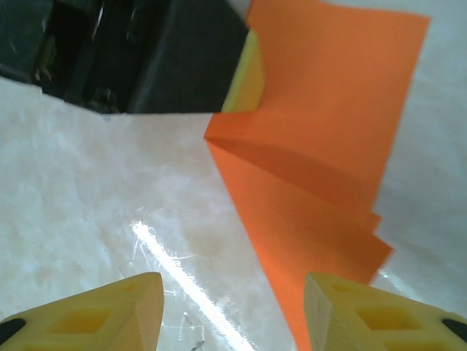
To get my fingers lined up with the orange sheet at (300, 162), which way and how far do I move sideways? Give it in cm. Roughly is fine. right by 4 centimetres
Along the gripper's pointing direction, would the orange sheet at (300, 162) lie beyond a 6.5 centimetres advance? True or false? true
